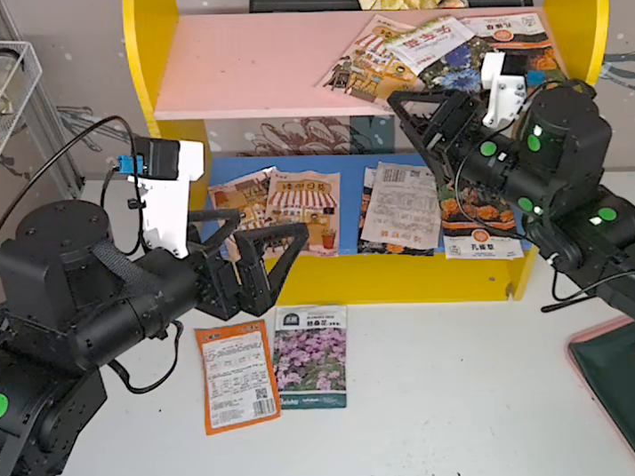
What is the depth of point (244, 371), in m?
0.97
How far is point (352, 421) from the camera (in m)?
0.92
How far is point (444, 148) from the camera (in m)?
0.62
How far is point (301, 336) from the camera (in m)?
1.00
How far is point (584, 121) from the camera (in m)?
0.54
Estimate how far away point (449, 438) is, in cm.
91.2
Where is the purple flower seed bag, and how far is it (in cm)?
(309, 343), 99.5 cm
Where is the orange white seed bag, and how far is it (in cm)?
(239, 391), 95.3 cm
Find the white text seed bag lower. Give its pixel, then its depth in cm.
(402, 212), 97.8 cm
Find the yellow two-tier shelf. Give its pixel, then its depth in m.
(281, 147), 1.245 m
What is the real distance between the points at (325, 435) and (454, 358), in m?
0.23
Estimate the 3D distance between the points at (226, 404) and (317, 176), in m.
0.37
